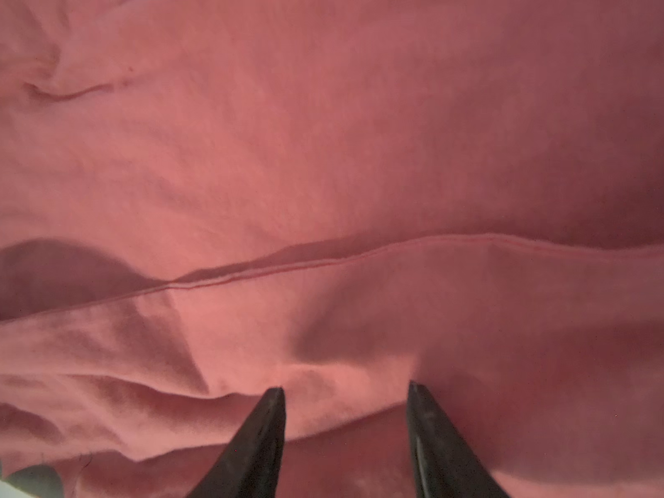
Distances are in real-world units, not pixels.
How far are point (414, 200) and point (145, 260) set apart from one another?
0.119 meters

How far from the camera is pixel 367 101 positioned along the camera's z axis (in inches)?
3.43

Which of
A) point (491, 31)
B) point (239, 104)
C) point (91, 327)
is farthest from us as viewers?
point (91, 327)

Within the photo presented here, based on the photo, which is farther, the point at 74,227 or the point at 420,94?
the point at 74,227

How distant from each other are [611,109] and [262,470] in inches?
5.08

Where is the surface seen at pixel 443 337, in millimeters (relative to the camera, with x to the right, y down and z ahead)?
(38, 28, 93)

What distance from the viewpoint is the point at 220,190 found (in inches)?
4.30

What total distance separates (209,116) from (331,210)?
5.5 centimetres

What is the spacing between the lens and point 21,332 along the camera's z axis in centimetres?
13.1

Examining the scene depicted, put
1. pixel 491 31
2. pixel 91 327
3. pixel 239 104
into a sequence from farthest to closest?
pixel 91 327, pixel 239 104, pixel 491 31

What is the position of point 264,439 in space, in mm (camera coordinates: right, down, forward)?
(-18, 47, 76)

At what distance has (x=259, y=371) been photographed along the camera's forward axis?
4.53 inches

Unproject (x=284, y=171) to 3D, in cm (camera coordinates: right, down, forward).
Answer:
(-1.7, -2.6, 10.1)

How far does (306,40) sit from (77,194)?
12.3 cm

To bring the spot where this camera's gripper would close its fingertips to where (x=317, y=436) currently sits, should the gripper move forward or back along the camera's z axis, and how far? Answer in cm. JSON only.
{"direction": "forward", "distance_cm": 2.5}

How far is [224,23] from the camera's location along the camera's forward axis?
0.307 feet

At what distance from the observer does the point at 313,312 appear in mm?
104

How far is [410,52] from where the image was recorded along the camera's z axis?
80 millimetres

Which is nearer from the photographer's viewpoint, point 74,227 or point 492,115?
point 492,115

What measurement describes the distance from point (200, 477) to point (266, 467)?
103 millimetres

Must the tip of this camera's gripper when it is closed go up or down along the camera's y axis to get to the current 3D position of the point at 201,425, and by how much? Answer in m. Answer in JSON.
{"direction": "down", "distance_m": 0.026}

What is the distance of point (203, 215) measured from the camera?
11.3 cm

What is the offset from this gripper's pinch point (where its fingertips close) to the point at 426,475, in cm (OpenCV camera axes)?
(2.3, 1.1, -1.7)

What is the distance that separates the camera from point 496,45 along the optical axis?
0.074 m

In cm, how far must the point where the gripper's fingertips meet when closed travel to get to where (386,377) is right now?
1.8

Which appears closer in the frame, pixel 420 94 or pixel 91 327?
pixel 420 94
